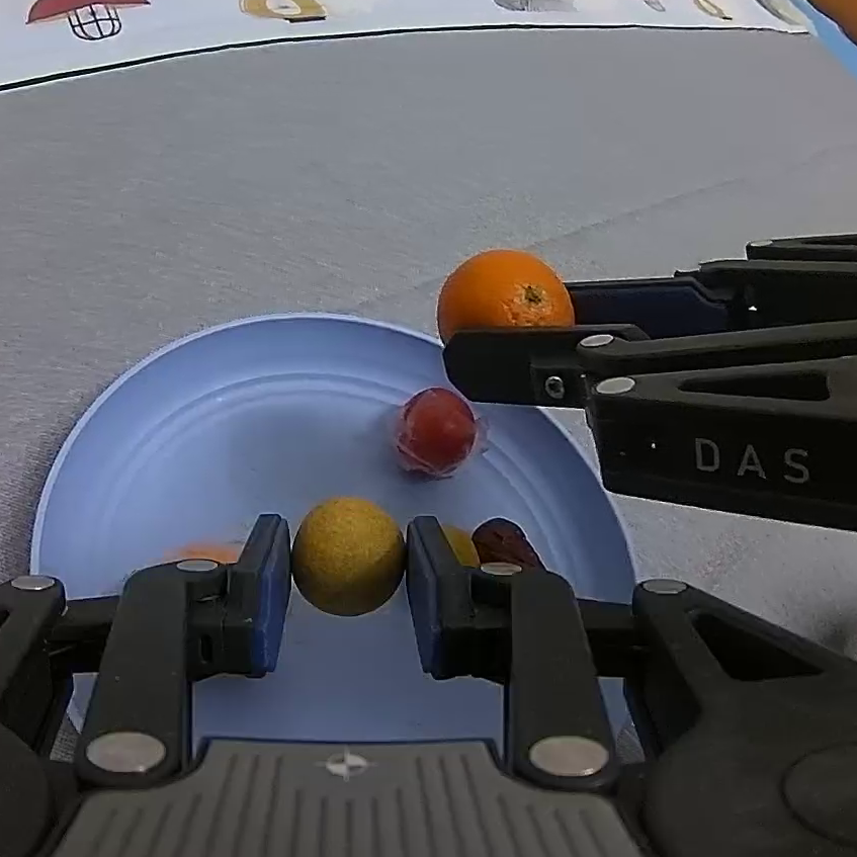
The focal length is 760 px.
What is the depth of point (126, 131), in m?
0.362
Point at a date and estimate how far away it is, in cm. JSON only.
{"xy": [503, 542], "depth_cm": 24.7}
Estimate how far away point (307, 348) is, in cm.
27.9
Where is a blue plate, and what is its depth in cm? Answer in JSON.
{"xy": [133, 474], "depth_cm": 23.8}
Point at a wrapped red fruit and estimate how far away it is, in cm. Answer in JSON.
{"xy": [437, 432], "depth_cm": 26.2}
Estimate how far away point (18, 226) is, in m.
0.306
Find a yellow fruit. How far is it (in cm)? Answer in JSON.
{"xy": [349, 553], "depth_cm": 13.6}
